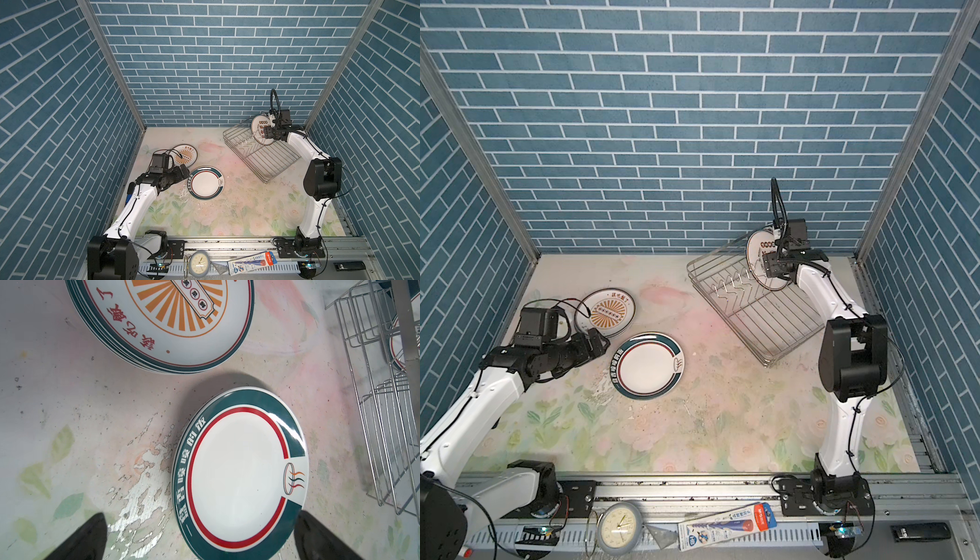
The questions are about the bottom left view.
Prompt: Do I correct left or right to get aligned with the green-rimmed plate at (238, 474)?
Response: right

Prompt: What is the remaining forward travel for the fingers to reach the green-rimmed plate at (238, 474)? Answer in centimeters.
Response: ~13.2 centimeters

